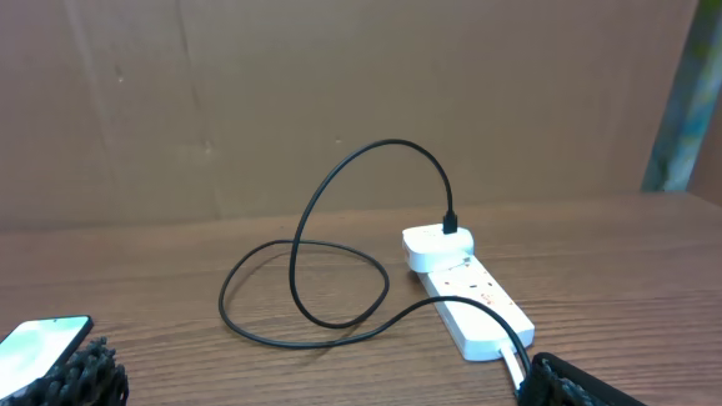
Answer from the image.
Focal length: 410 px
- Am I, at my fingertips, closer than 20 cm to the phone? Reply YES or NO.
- NO.
